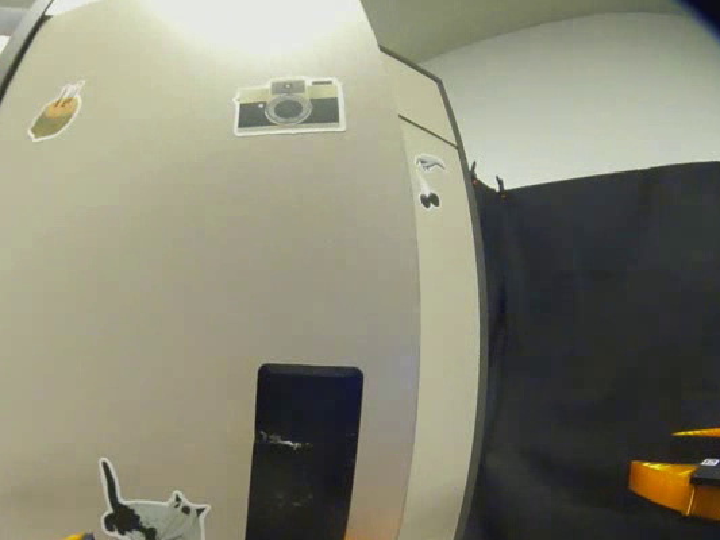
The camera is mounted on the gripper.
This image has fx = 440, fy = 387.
- depth of the spot at (x=526, y=134)
Use metres. Just the number.
= 1.97
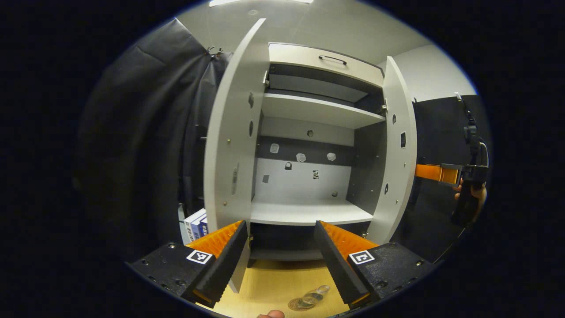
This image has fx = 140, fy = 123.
- depth of the open cabinet at (x=309, y=133)
Use metres. Just the number.
= 0.67
